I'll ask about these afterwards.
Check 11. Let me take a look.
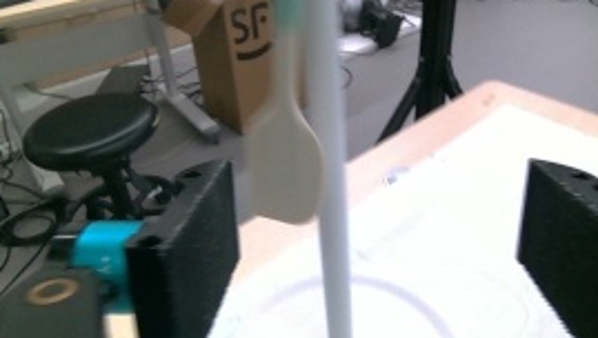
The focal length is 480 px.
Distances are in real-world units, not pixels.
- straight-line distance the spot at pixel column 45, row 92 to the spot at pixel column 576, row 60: 8.7ft
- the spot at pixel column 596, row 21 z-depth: 9.3ft
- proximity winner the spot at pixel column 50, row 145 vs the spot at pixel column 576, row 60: the spot at pixel column 50, row 145
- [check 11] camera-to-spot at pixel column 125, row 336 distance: 1.5ft
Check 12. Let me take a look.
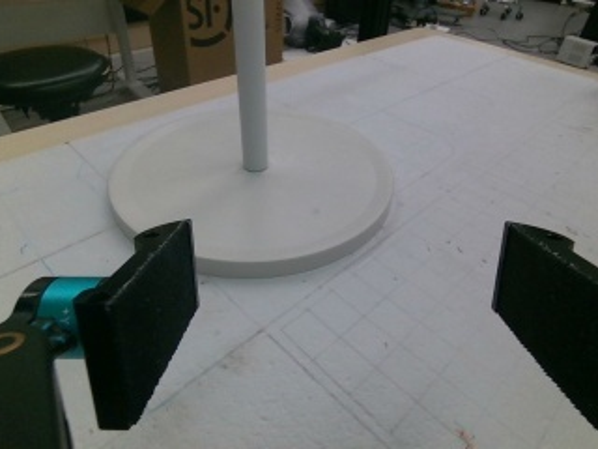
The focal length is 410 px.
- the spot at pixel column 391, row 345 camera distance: 0.7ft
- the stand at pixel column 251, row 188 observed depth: 0.9ft
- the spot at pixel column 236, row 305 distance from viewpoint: 0.7ft
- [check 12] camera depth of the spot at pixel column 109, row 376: 0.2ft
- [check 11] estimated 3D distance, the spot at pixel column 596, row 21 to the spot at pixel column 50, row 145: 10.1ft
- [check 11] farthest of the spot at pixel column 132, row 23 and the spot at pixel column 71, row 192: the spot at pixel column 132, row 23
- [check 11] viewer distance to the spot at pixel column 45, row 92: 7.8ft
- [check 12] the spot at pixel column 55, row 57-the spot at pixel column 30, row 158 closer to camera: the spot at pixel column 30, row 158
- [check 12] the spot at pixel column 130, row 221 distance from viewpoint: 0.8ft
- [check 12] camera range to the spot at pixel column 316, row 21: 8.5ft
